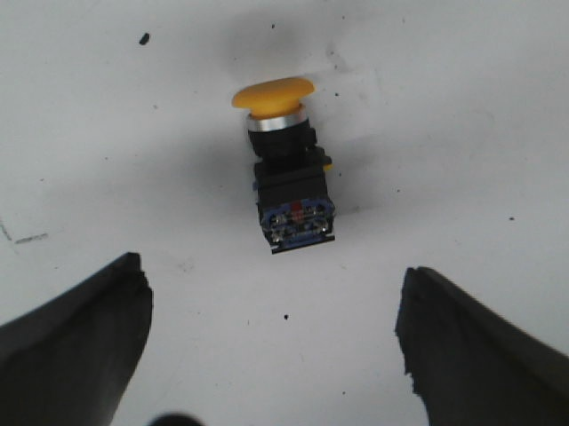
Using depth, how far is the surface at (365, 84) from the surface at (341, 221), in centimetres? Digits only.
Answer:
7.3
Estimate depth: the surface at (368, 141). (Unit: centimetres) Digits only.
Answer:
22.9
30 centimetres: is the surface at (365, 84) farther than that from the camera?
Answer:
no
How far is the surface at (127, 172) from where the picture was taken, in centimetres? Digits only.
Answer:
22.1
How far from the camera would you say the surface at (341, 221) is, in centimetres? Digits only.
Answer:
23.9
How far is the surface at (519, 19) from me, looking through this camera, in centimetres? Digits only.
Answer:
22.0
